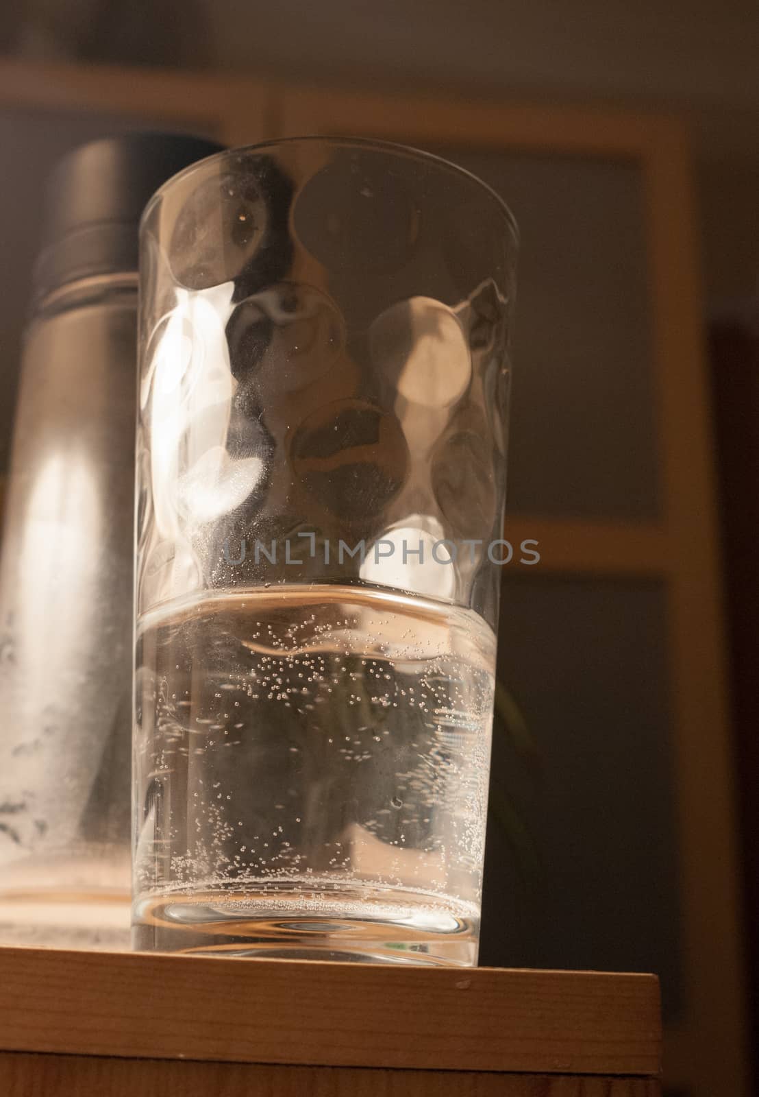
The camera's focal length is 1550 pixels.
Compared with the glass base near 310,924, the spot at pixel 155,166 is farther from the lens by 9.7 cm.
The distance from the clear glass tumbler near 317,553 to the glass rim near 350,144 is 7.9 cm.
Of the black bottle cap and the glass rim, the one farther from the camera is the black bottle cap.
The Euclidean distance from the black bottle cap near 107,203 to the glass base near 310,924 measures 17.6 cm.
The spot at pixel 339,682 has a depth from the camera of 26.8 cm.
